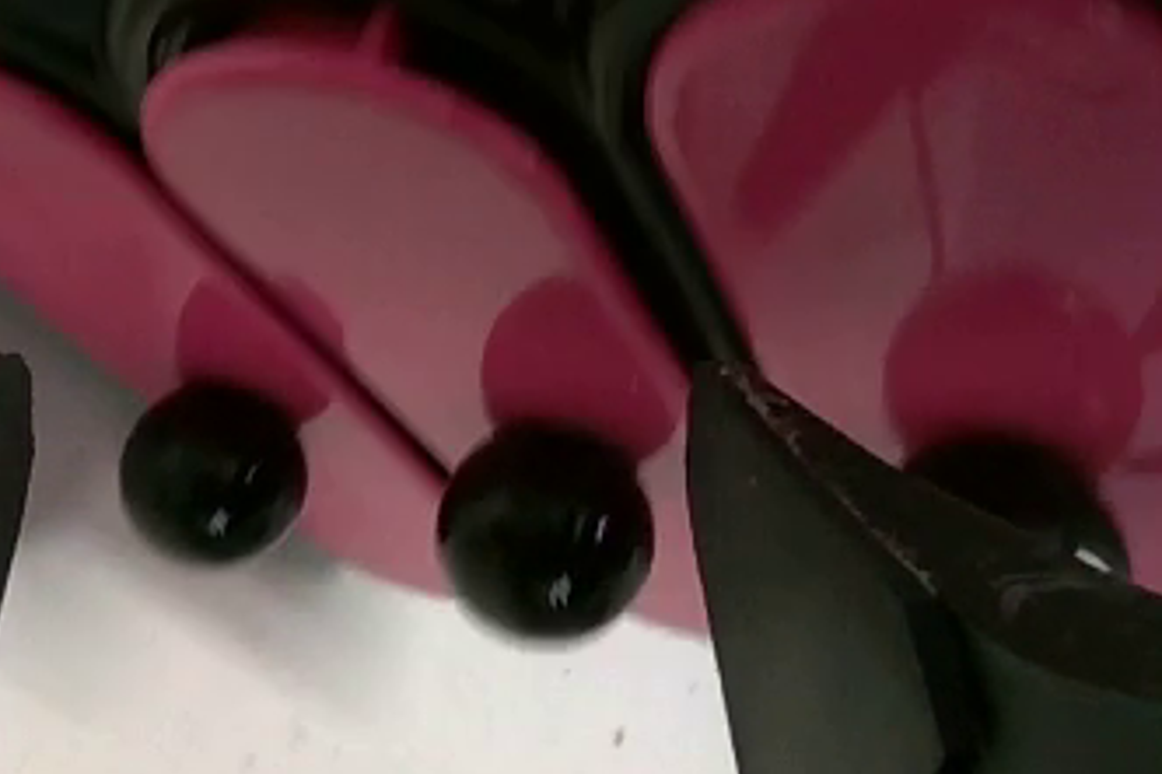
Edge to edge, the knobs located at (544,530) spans 2.9 centimetres.
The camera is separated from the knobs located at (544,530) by 18.5 centimetres.
